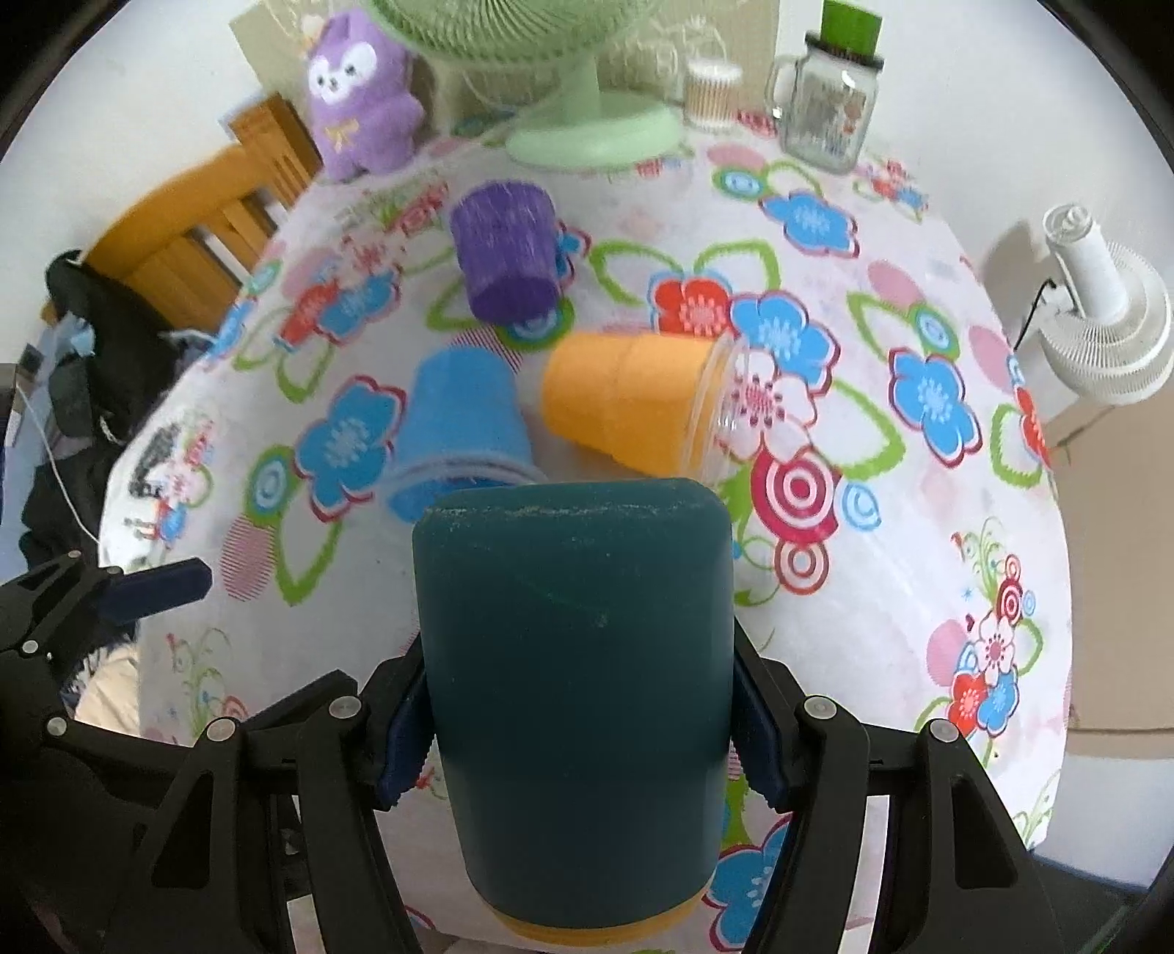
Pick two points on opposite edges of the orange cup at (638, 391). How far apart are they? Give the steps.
Real span ≈ 6.0 cm
Edges: (626, 466), (649, 332)
Apparent span = sqrt((649 - 626)^2 + (466 - 332)^2) = 136 px
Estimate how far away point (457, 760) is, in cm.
8.0
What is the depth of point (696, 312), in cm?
25.9
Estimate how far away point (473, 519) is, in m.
0.08
